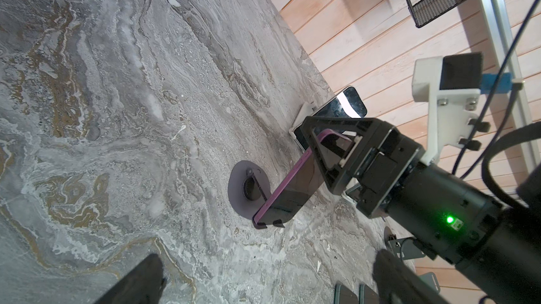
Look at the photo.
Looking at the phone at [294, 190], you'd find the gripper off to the left in this shot.
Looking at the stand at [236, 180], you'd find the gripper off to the right in this shot.
